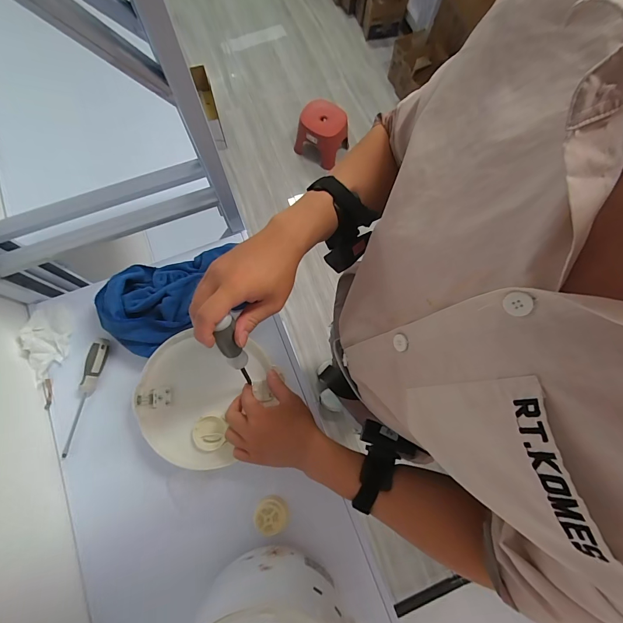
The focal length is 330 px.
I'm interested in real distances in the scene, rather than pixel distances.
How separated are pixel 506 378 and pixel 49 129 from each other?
0.713 m

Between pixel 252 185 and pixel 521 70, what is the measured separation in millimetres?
1863

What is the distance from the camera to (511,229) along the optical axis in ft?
0.653

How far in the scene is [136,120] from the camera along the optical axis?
561 mm

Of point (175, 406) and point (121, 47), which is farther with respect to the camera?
point (175, 406)

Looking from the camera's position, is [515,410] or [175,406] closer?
[515,410]

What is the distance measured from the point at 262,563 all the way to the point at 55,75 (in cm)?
70.0

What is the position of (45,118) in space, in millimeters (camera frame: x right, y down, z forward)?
(-415, -301, 522)

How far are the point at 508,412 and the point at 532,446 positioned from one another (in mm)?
21

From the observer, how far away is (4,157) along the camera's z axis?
542 mm

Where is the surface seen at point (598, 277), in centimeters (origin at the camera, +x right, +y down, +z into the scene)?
(14.9, -1.7, 17.3)

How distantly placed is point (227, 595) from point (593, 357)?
0.437m

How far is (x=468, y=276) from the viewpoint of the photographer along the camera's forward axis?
0.222 metres

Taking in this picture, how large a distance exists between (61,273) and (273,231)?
556mm

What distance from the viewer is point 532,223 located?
188 millimetres

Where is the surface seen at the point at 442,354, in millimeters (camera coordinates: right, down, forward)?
(97, 32, 248)

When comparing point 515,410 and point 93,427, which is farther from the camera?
point 93,427

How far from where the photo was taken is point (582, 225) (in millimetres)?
165

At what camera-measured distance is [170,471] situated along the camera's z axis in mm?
510

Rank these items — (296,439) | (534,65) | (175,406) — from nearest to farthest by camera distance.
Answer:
1. (534,65)
2. (296,439)
3. (175,406)

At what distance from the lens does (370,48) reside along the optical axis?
76.80 inches

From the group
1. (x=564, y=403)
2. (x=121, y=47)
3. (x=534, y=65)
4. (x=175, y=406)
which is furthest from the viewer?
(x=175, y=406)

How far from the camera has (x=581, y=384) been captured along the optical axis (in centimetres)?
17.4
